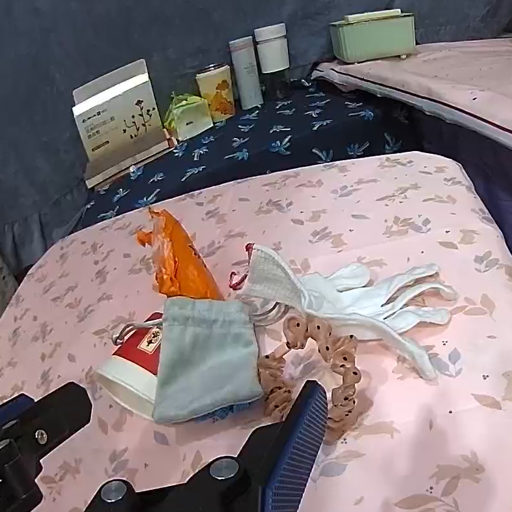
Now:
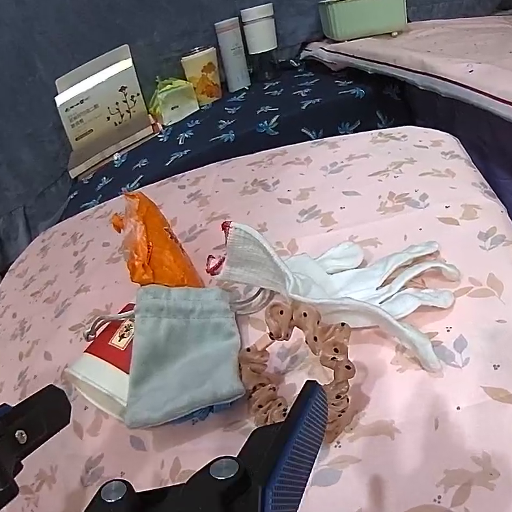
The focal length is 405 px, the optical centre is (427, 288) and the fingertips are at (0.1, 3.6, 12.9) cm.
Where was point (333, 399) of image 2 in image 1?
[341, 400]
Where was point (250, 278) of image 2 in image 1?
[268, 294]
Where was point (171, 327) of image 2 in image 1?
[196, 335]
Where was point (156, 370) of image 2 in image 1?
[182, 373]
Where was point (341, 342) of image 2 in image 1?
[349, 351]
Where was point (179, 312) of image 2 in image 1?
[203, 322]
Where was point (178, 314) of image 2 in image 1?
[202, 323]
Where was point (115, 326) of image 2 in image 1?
[143, 333]
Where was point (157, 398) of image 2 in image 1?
[183, 398]
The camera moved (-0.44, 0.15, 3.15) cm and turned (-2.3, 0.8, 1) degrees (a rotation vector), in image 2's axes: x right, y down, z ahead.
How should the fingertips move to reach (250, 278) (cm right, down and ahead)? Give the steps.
Same point in image 1: (268, 294)
Lens distortion: too large to triangulate
Estimated depth ≈ 23.2 cm
Right of the camera ≈ -10.9 cm
Down from the camera ≈ -0.6 cm
Offset = (right, down, depth) - fingertips = (-10.9, -0.6, 23.2) - (0.1, 3.6, 12.9) = (-11.0, -4.2, 10.3) cm
Between the fingers? no
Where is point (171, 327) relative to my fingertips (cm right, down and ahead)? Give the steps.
Same point in image 1: (196, 335)
Lens distortion: too large to triangulate
Estimated depth ≈ 21.3 cm
Right of the camera ≈ -15.8 cm
Down from the camera ≈ 2.4 cm
Offset = (right, down, depth) - fingertips = (-15.8, 2.4, 21.3) - (0.1, 3.6, 12.9) = (-15.9, -1.2, 8.4) cm
Between the fingers? no
